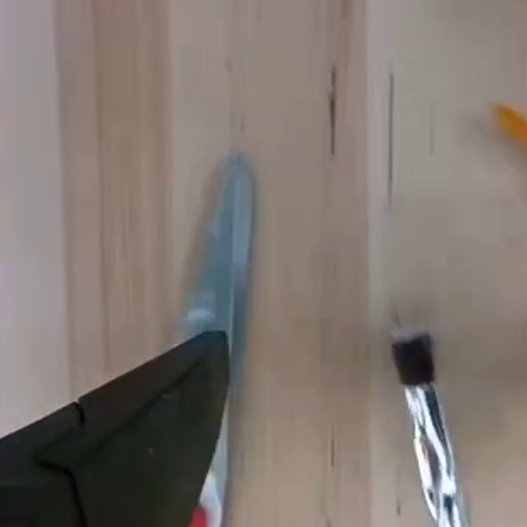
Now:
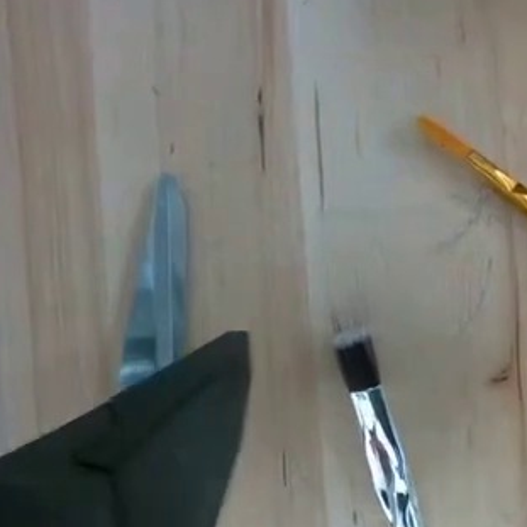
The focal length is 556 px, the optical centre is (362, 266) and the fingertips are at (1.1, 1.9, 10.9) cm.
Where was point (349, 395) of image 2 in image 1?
[403, 389]
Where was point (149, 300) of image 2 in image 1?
[213, 276]
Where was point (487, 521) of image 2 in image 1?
out of view
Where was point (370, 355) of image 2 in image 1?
[428, 352]
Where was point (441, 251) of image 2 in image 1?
[510, 248]
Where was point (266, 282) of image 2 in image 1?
[327, 269]
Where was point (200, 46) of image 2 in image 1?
[276, 22]
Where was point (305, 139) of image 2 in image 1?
[377, 124]
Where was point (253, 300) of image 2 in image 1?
[313, 287]
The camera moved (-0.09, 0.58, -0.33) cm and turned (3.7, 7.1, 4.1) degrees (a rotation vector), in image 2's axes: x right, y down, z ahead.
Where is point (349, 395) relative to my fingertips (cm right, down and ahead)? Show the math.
In image 1: (403, 389)
Lens distortion: small
Corrected for the turn = (403, 389) rotated by (-3.7, -7.1, -4.1) degrees = (344, 426)
Parallax in y = 426 − 395 = 31 px
Pixels from centre = 426 − 266 = 160 px
Depth = (focal length × move down − pixels from centre × move ahead) / parallax = (556 × 0.58 − 160 × (-0.33)) / 31 = (322.48 − (-52.8)) / 31 = 375.28 / 31 = 12.1 cm
Right of the camera = (x − centre x) × depth / focal length = (349 − 362) × 12.1 / 556 = -0.3 cm
Down from the camera = (y − centre y) × depth / focal length = (395 − 266) × 12.1 / 556 = 2.8 cm
From the fingertips = (right, down, depth) − fingertips = (-0.3, 2.8, 12.1) − (1.1, 1.9, 10.9) = (-1.4, 0.9, 1.2) cm
Between the fingers? maybe
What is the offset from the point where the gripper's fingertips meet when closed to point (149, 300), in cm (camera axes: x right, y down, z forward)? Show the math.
In image 1: (213, 276)
Lens distortion: small
Corrected for the turn = (213, 276) rotated by (-3.7, -7.1, -4.1) degrees = (138, 327)
Parallax in y = 327 − 300 = 27 px
Pixels from centre = 327 − 266 = 61 px
Depth = (focal length × move down − pixels from centre × move ahead) / parallax = (556 × 0.58 − 61 × (-0.33)) / 27 = (322.48 − (-20.13)) / 27 = 342.61 / 27 = 12.7 cm
Right of the camera = (x − centre x) × depth / focal length = (149 − 362) × 12.7 / 556 = -4.9 cm
Down from the camera = (y − centre y) × depth / focal length = (300 − 266) × 12.7 / 556 = 0.8 cm
From the fingertips = (right, down, depth) − fingertips = (-4.9, 0.8, 12.7) − (1.1, 1.9, 10.9) = (-6.0, -1.1, 1.8) cm
Between the fingers? no
